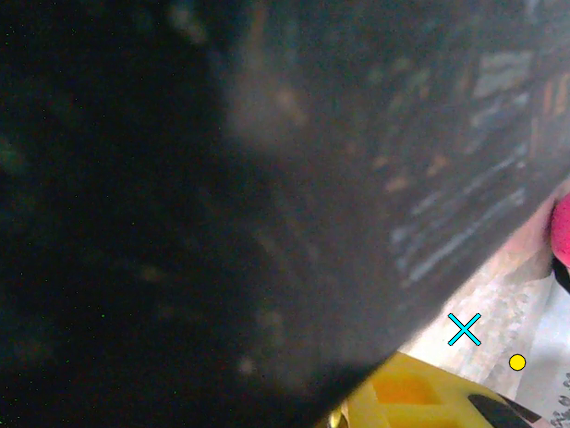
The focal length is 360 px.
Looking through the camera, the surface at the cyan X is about 0.29 m away.
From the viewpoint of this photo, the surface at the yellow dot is 0.45 m away.
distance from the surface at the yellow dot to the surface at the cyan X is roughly 0.23 m
